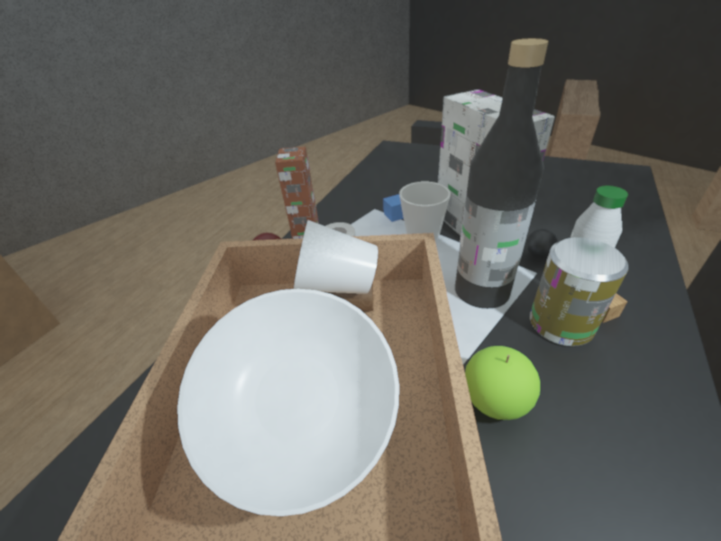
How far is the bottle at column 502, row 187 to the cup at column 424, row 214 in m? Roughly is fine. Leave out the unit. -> 0.20
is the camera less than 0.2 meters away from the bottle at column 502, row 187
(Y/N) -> N
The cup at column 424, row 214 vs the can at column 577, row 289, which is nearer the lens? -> can
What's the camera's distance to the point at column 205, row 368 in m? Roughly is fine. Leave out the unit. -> 0.32
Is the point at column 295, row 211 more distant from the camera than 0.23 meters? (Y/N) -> Y
